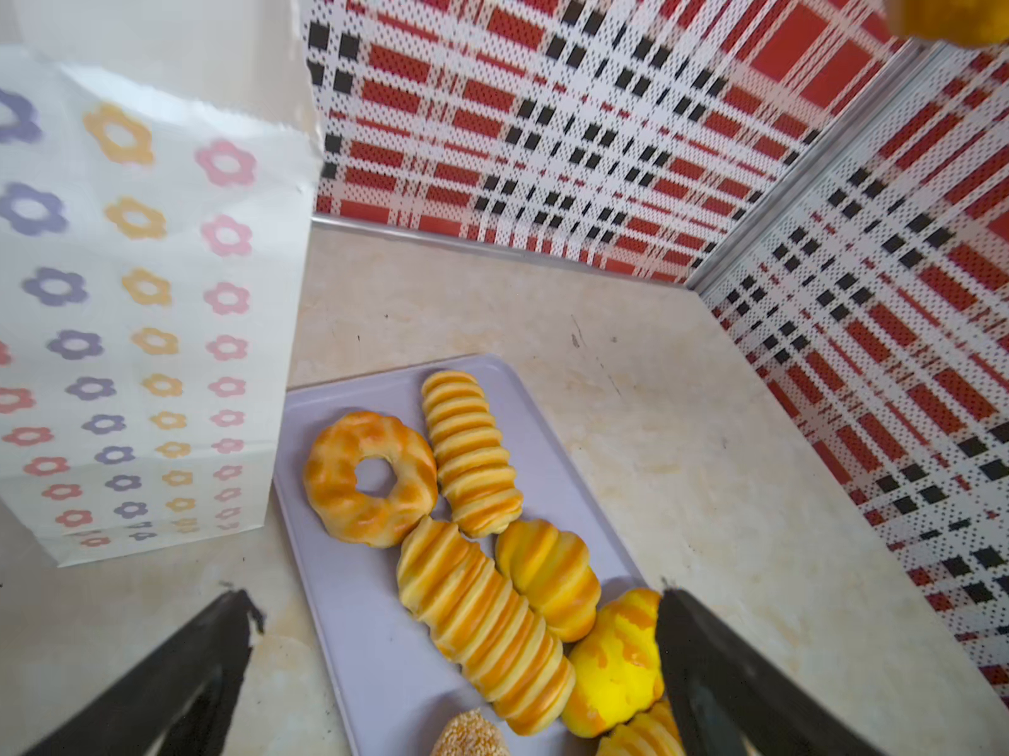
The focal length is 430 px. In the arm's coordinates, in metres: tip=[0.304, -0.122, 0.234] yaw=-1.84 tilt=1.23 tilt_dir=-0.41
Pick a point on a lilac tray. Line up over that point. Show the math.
Lilac tray: pixel (364, 622)
Going straight down, the gripper lands at: (313, 726)
Gap right in the picture ≈ 0.023 m
Gap up in the picture ≈ 0.053 m
Picture right, in the arm's axes = (cos(yaw), sin(yaw)) = (cos(-1.84), sin(-1.84)) = (-0.266, -0.964)
Picture up, in the arm's axes = (-sin(yaw), cos(yaw)) = (0.964, -0.266)
Move = gap right · picture right + gap up · picture up = 0.023 · (-0.266, -0.964) + 0.053 · (0.964, -0.266) = (0.045, -0.036) m
Target = tip + move = (0.304, -0.122) + (0.045, -0.036) = (0.349, -0.158) m
Length of the move = √(0.045² + (-0.036)²) = 0.058 m
Already lined up (within 0.02 m)? 0.058 ≥ 0.02, so no
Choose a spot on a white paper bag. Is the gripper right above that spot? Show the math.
White paper bag: pixel (67, 294)
Going straight down, the gripper lands at: (313, 726)
Gap right in the picture ≈ -0.116 m
Gap up in the picture ≈ 0.078 m
Picture right, in the arm's axes = (cos(yaw), sin(yaw)) = (cos(-1.84), sin(-1.84)) = (-0.266, -0.964)
Picture up, in the arm's axes = (-sin(yaw), cos(yaw)) = (0.964, -0.266)
Move = gap right · picture right + gap up · picture up = -0.116 · (-0.266, -0.964) + 0.078 · (0.964, -0.266) = (0.106, 0.091) m
Target = tip + move = (0.304, -0.122) + (0.106, 0.091) = (0.410, -0.031) m
Length of the move = √(0.106² + 0.091²) = 0.140 m
Lined up (within 0.02 m)? 0.140 ≥ 0.02, so no
